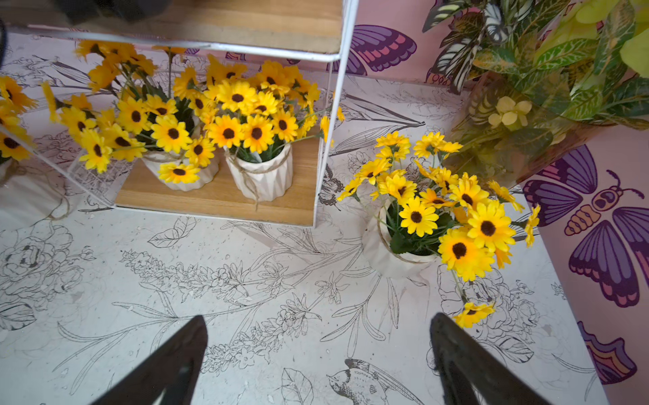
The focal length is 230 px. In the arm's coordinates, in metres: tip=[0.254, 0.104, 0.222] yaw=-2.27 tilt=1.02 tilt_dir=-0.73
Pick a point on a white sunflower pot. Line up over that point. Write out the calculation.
White sunflower pot: at (267, 178)
Spot straight below the gripper: (312, 341)
Error right in the image ≈ -0.063 m
Error up in the image ≈ 0.170 m
Image right, in the arm's axes = (cos(yaw), sin(yaw)) = (cos(-2.27), sin(-2.27)) = (-0.644, -0.765)
Image up, in the arm's axes = (-sin(yaw), cos(yaw)) = (0.765, -0.644)
Move = error right × image right + error up × image up = -0.063 × (-0.644, -0.765) + 0.170 × (0.765, -0.644) = (0.171, -0.061) m
Goal = tip + move = (0.254, 0.104) + (0.171, -0.061) = (0.425, 0.043) m
Distance to move = √(0.171² + (-0.061)²) = 0.182 m
Lined up before the move (within 0.02 m)? 0.182 ≥ 0.02, so no
